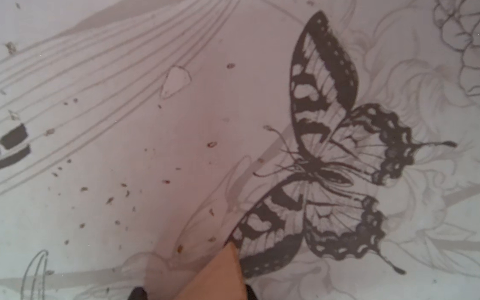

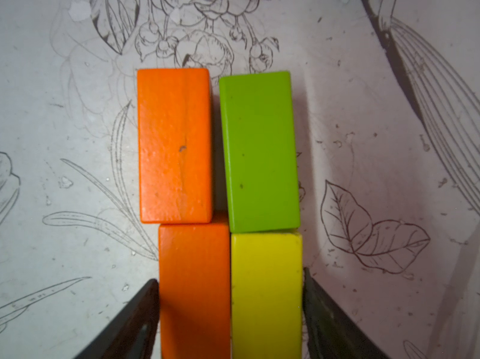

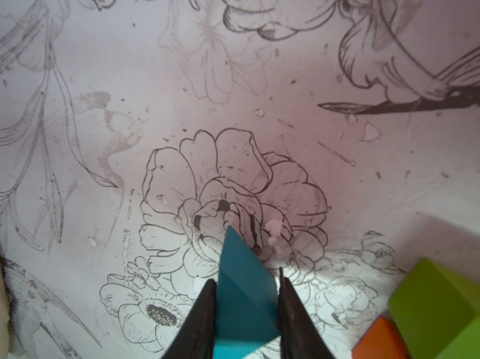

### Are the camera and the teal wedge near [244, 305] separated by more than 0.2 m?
No

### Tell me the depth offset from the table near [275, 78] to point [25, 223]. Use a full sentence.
Subtracting the depth of the table near [275, 78] from that of point [25, 223] gives 0.07 m.

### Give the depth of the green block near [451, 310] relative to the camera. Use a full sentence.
The green block near [451, 310] is at a depth of 0.07 m.

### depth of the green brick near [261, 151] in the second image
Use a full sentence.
The distance from the camera to the green brick near [261, 151] in the second image comes out to 0.08 m.

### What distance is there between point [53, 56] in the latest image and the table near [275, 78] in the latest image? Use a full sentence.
Point [53, 56] in the latest image and the table near [275, 78] in the latest image are 0.12 m apart.

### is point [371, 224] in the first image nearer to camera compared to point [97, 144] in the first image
No

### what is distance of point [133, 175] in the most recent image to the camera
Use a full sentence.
The camera sees point [133, 175] in the most recent image at a depth of 0.12 m.

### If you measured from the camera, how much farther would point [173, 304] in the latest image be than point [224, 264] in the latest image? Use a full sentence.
Along the optical axis, point [173, 304] in the latest image is offset behind point [224, 264] in the latest image by 0.05 m.

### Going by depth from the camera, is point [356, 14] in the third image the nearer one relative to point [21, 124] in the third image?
Yes

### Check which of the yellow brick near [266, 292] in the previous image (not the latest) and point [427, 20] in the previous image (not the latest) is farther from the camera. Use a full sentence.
Given the yellow brick near [266, 292] in the previous image (not the latest) and point [427, 20] in the previous image (not the latest), the farther one from the lens is point [427, 20] in the previous image (not the latest).

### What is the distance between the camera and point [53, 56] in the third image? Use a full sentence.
In camera coordinates, point [53, 56] in the third image has a depth of 0.11 m.

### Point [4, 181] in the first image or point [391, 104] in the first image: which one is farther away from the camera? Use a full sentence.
Between point [4, 181] in the first image and point [391, 104] in the first image, the more distant from the lens is point [391, 104] in the first image.

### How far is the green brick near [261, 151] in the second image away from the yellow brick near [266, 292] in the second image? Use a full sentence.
A string stretched from the green brick near [261, 151] in the second image to the yellow brick near [266, 292] in the second image would measure 0.05 m.

